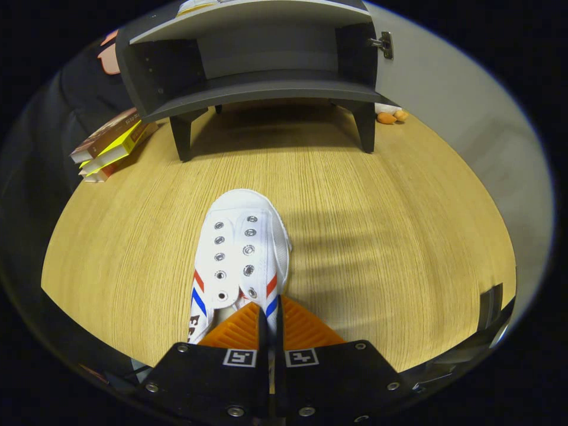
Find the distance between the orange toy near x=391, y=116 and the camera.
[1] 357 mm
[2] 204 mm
[1]
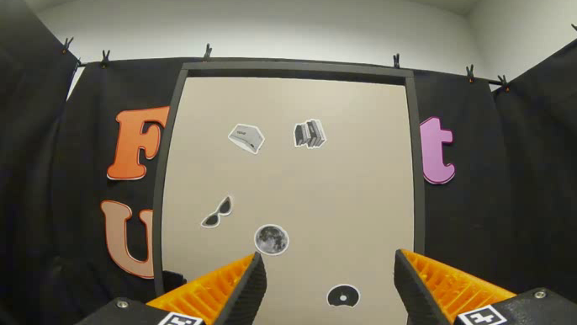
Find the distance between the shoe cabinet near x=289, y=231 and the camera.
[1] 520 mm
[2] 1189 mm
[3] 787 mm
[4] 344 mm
[4]
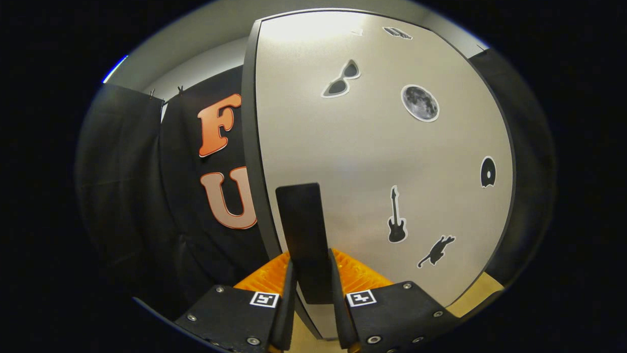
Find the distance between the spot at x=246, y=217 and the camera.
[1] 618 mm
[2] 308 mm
[1]
